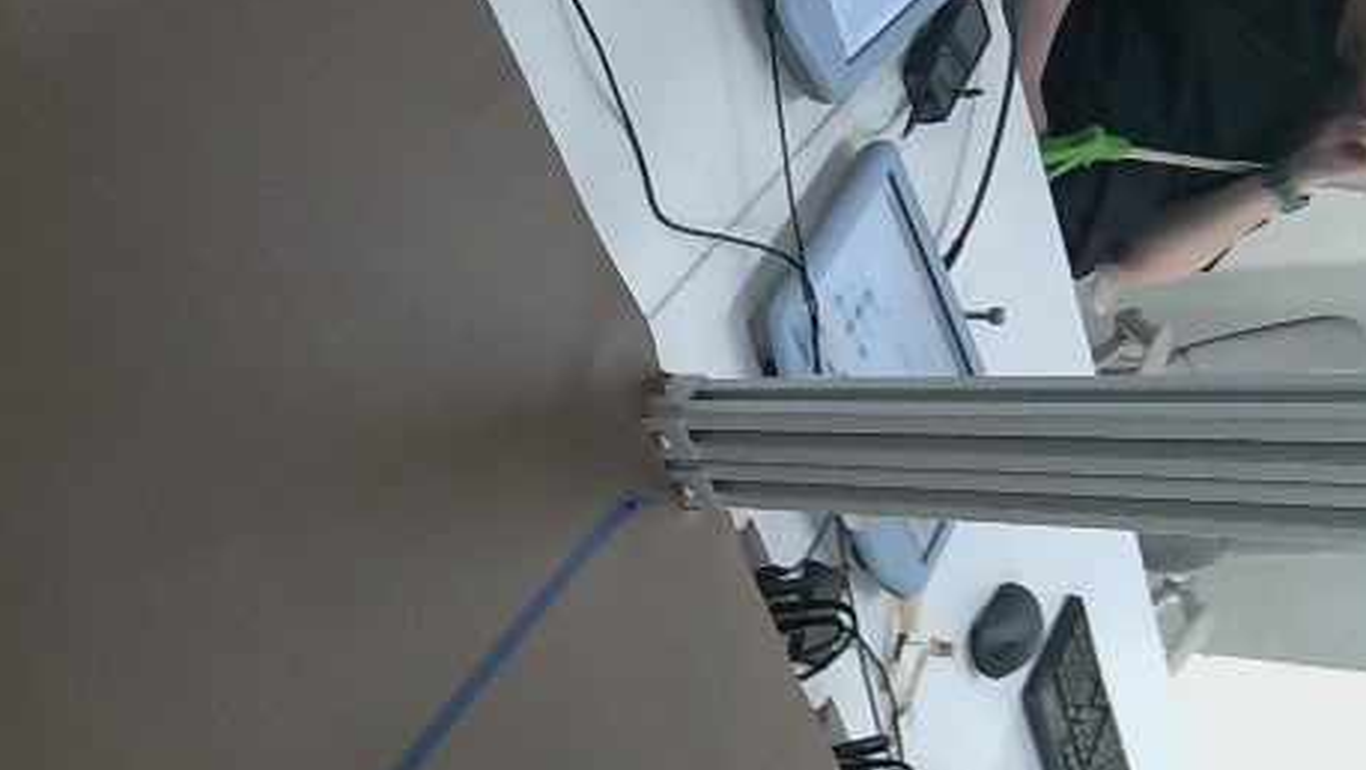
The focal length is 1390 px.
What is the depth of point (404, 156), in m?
0.549
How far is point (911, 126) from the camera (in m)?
1.087
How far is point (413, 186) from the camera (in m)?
0.553
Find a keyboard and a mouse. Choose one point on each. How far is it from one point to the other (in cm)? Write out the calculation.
Keyboard: at (1066, 699), depth ≈ 136.5 cm
Mouse: at (1006, 634), depth ≈ 122.5 cm
Offset across the image ≈ 11.8 cm
Depth offset = 136.5 - 122.5 = 14.0 cm
Total distance = √(offset across the image² + depth offset²) = √(11.8² + 14.0²) = 18.3 cm
